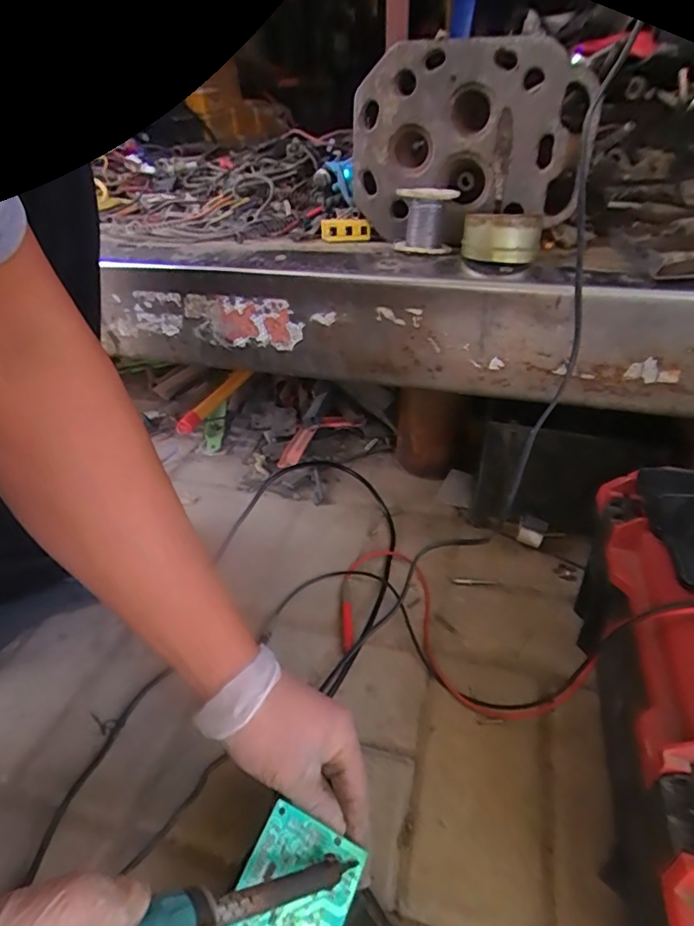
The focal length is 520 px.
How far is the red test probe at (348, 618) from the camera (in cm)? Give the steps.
Opposite edges: (344, 576), (348, 651)
True size ≈ 7.7 cm
Size in the image = sqrt((348 - 344)^2 + (651 - 576)^2) = 75 px
Distance = focal length * true size / size in the image = 520 * 7.7 / 75 = 53.4 cm
